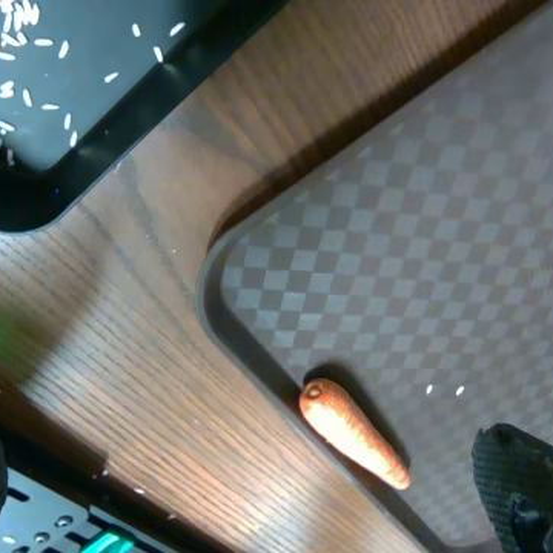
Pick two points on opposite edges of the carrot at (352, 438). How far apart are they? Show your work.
Real span ~ 2.4 cm
Edges: (341, 450), (369, 422)
Span in pixels = sqrt((369 - 341)**2 + (450 - 422)**2) = 40 px
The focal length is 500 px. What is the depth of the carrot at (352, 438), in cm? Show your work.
Distance from the camera = focal length * real span / span in pixels = 500 * 2.4 / 40 = 30.0 cm
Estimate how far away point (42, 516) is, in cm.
28.6
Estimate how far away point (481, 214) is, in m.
0.264
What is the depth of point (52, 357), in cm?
26.6
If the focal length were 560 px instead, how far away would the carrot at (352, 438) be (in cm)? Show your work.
Distance from the camera = focal length * real span / span in pixels = 560 * 2.4 / 40 = 33.6 cm
